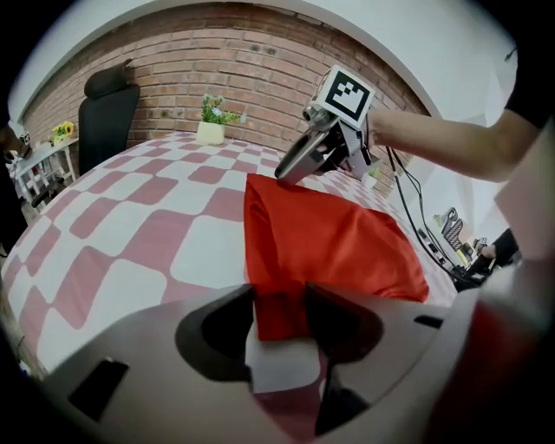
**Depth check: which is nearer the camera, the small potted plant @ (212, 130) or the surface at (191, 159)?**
The surface at (191, 159)

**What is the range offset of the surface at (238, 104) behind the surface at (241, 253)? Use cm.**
32.1 cm

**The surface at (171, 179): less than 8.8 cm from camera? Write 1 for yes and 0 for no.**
0

